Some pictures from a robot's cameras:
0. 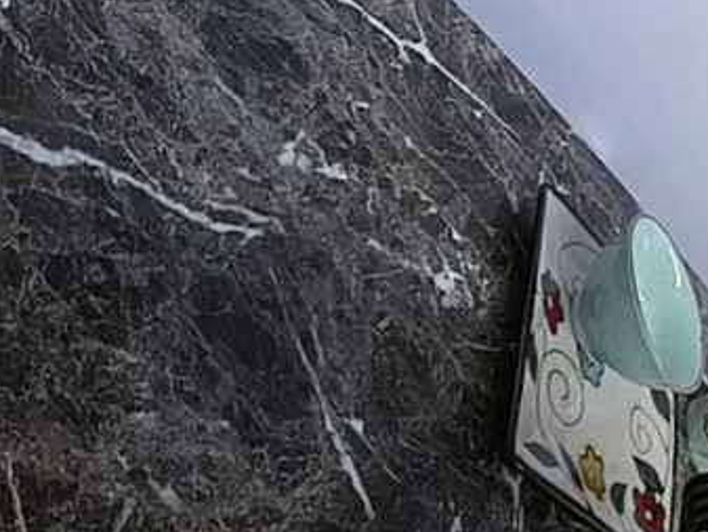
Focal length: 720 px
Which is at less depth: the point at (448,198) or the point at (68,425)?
The point at (68,425).
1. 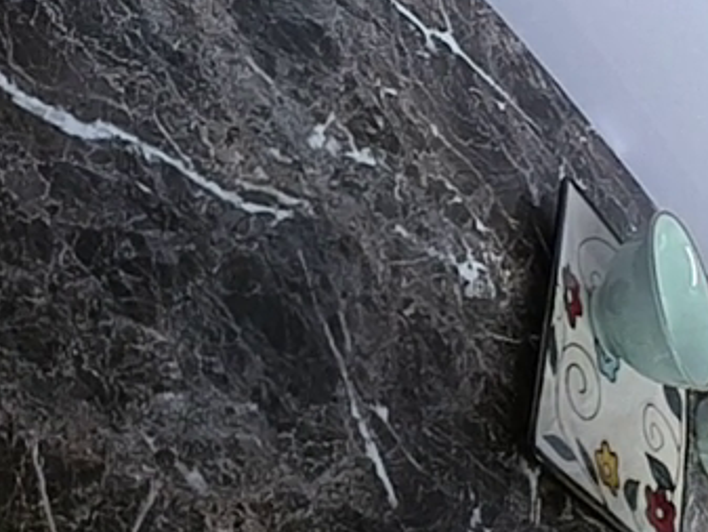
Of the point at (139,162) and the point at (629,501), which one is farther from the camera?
The point at (629,501).
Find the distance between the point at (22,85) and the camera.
About 22.6 centimetres.
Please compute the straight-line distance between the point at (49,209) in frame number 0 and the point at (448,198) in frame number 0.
About 24.4 centimetres.
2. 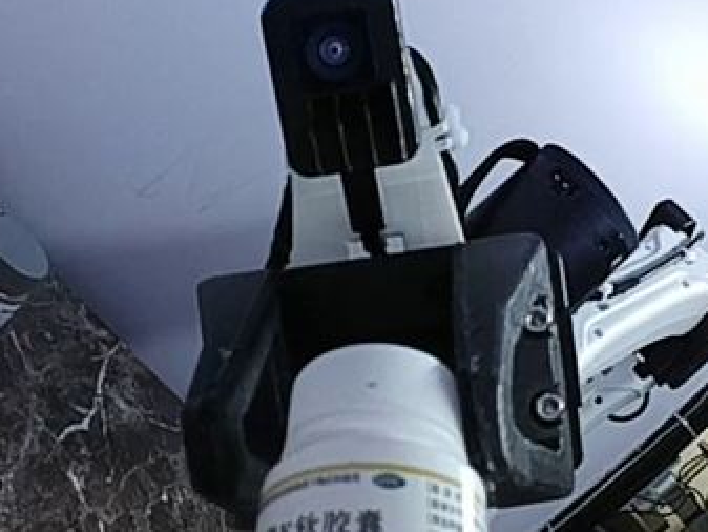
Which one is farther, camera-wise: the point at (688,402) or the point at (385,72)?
The point at (688,402).
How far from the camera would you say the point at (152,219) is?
About 72.4 centimetres.
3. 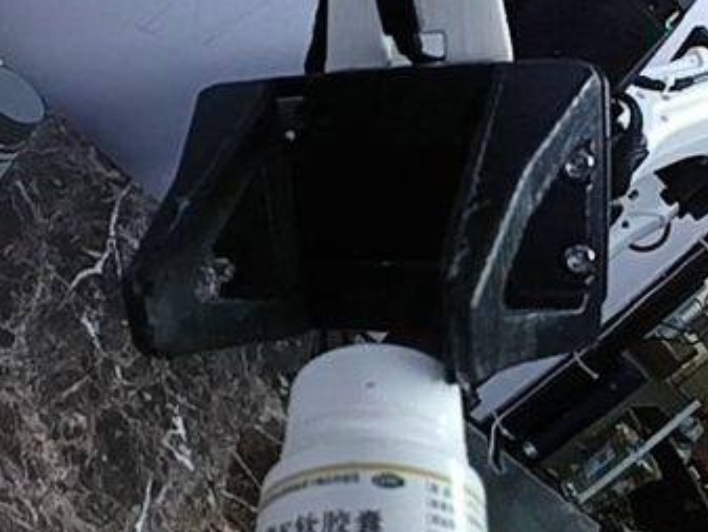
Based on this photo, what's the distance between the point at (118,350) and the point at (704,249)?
About 65.3 centimetres.
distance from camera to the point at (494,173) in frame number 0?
About 46.8 centimetres.
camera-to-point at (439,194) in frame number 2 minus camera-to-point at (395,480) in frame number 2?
About 10.6 centimetres.
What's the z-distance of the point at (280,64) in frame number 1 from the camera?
About 32.7 centimetres.
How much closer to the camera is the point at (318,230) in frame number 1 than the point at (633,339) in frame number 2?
8.5 centimetres.
